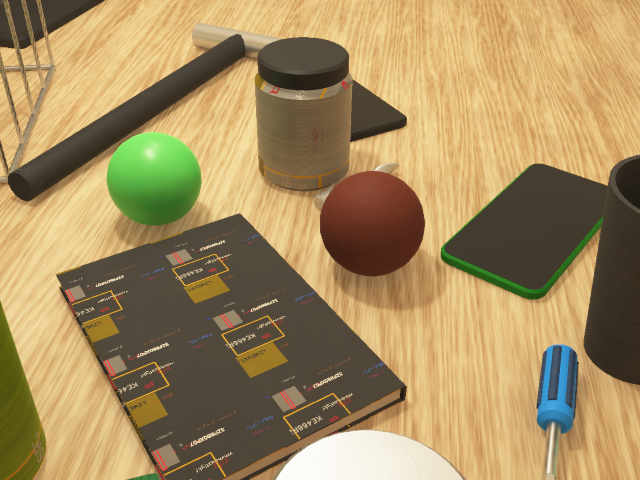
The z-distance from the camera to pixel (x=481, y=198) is 22.4in.
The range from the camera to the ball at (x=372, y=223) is 17.5in.
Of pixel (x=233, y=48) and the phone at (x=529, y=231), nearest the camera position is the phone at (x=529, y=231).
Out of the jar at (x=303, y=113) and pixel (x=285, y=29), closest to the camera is the jar at (x=303, y=113).
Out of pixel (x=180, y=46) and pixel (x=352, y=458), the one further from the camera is pixel (x=180, y=46).
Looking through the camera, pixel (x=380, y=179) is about 18.0in away.
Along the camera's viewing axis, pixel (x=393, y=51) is 31.7in out.
